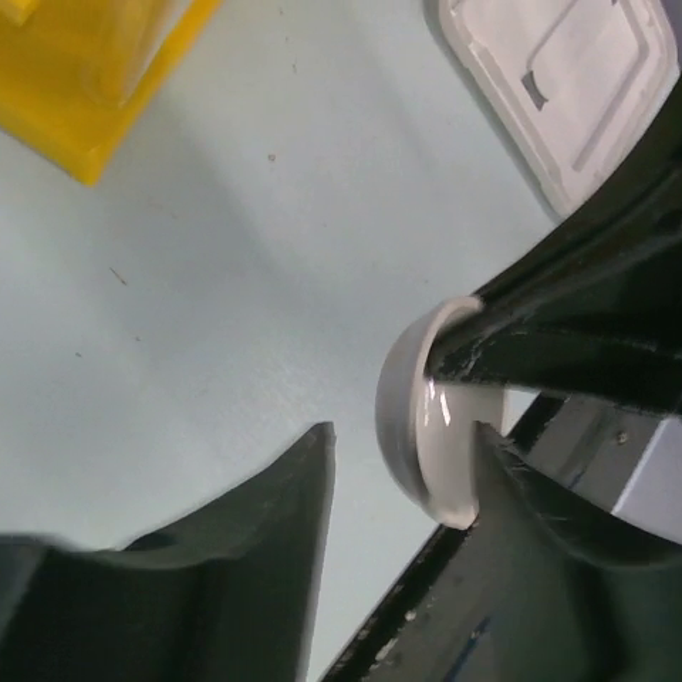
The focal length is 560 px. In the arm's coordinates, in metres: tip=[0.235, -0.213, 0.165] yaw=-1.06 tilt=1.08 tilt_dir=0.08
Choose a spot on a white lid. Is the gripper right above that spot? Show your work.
White lid: at (577, 74)
Where the gripper would land: (376, 409)
Offset right in the picture ≈ 0.320 m
Offset up in the picture ≈ 0.270 m
Picture right, in the arm's axes = (cos(yaw), sin(yaw)) = (cos(-1.06), sin(-1.06)) = (0.489, -0.872)
Picture up, in the arm's axes = (-sin(yaw), cos(yaw)) = (0.872, 0.489)
Move = offset right × picture right + offset up × picture up = 0.320 × (0.489, -0.872) + 0.270 × (0.872, 0.489) = (0.392, -0.147) m
Goal = tip + move = (0.235, -0.213) + (0.392, -0.147) = (0.627, -0.360) m
Length of the move = √(0.392² + (-0.147)²) = 0.419 m
Lined up (within 0.02 m)? 0.419 ≥ 0.02, so no
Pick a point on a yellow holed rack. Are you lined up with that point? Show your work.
Yellow holed rack: at (63, 71)
Where the gripper would land: (376, 409)
Offset right in the picture ≈ -0.066 m
Offset up in the picture ≈ 0.137 m
Picture right, in the arm's axes = (cos(yaw), sin(yaw)) = (cos(-1.06), sin(-1.06)) = (0.489, -0.872)
Picture up, in the arm's axes = (-sin(yaw), cos(yaw)) = (0.872, 0.489)
Move = offset right × picture right + offset up × picture up = -0.066 × (0.489, -0.872) + 0.137 × (0.872, 0.489) = (0.087, 0.125) m
Goal = tip + move = (0.235, -0.213) + (0.087, 0.125) = (0.322, -0.088) m
Length of the move = √(0.087² + 0.125²) = 0.152 m
Lined up (within 0.02 m)? 0.152 ≥ 0.02, so no
